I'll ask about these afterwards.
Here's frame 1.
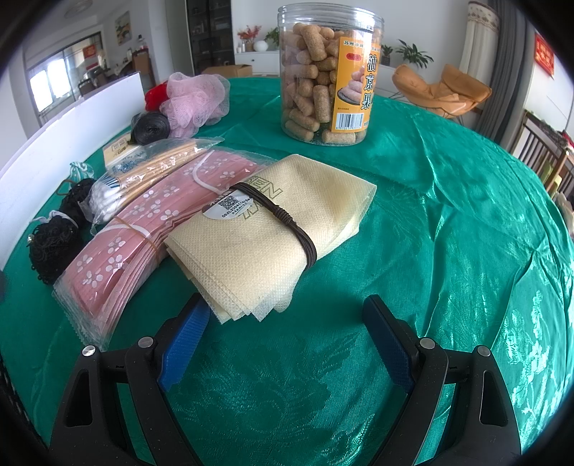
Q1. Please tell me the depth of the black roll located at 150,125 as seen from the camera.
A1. Around 0.189 m

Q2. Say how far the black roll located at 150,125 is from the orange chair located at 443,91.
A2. Around 2.090 m

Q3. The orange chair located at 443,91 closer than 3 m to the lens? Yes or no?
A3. Yes

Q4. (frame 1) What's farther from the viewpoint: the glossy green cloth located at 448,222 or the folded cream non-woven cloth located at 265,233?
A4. The glossy green cloth

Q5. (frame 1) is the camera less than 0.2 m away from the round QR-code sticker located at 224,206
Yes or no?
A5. Yes

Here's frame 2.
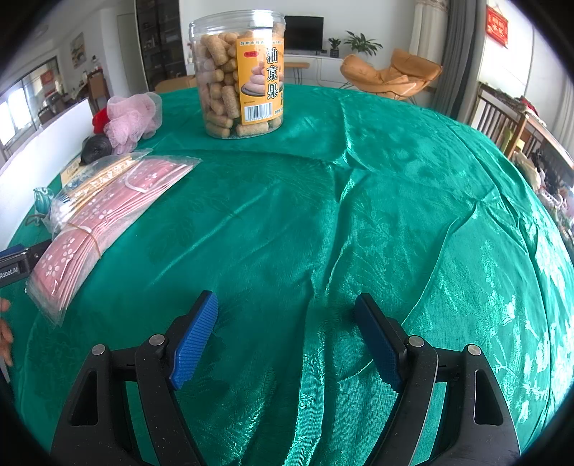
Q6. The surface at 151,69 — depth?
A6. Around 2.117 m

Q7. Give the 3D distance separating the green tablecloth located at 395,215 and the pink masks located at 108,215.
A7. Around 0.231 m

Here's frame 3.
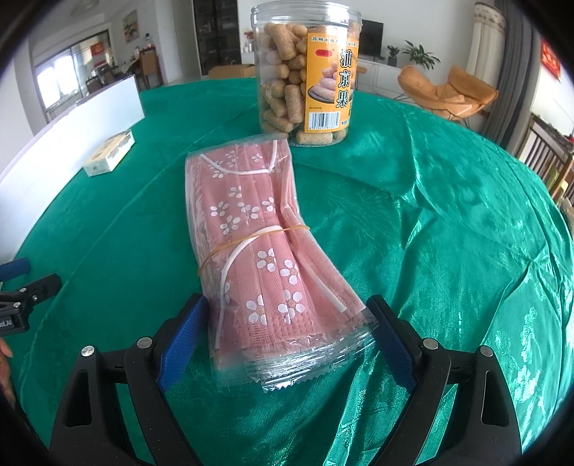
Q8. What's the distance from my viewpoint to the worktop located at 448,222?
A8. Around 0.152 m

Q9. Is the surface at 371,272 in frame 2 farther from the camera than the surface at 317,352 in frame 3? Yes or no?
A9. Yes

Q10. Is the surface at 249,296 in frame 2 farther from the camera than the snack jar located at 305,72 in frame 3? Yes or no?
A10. No

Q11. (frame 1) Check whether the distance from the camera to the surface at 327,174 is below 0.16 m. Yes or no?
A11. Yes

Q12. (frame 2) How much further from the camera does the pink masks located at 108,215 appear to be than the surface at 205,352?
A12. Around 0.035 m

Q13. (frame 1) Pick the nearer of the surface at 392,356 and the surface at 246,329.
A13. The surface at 392,356

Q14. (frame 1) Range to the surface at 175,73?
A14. Around 0.190 m

